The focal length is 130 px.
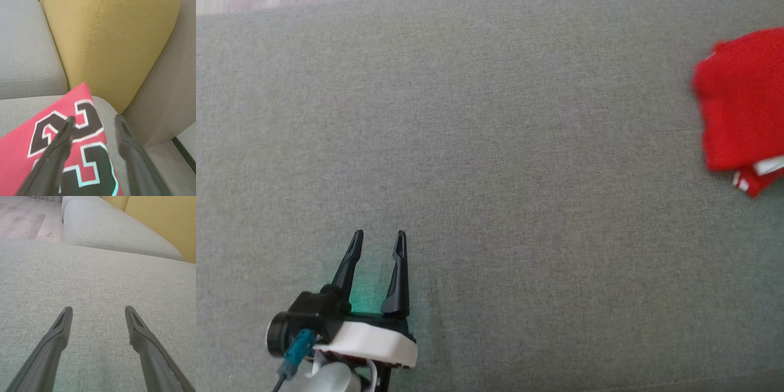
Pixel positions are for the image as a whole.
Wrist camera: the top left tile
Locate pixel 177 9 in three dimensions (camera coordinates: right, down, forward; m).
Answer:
(0.226, -0.250, 0.399)

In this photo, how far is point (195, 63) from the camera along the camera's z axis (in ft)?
1.39

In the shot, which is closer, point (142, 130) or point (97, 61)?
point (97, 61)

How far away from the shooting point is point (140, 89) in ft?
2.06

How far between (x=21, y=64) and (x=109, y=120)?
349 millimetres

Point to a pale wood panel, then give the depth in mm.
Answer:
[191, 67], 436 mm

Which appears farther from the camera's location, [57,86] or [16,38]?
[16,38]

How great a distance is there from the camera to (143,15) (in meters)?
0.36

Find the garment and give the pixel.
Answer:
(8, 161)

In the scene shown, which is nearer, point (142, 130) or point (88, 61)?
point (88, 61)

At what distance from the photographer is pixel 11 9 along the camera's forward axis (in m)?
0.75

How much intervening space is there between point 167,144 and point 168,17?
2.190 feet

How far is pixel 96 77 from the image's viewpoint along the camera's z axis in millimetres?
468

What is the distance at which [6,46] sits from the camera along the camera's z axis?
487 millimetres

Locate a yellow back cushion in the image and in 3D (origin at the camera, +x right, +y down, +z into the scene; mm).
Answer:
(109, 40), at (33, -157, 385)

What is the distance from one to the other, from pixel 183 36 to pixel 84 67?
324 millimetres

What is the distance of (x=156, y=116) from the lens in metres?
0.59

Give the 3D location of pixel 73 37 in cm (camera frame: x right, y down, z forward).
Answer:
(-8.1, -19.9, 45.5)

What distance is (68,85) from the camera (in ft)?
1.81

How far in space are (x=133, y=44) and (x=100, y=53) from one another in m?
0.10
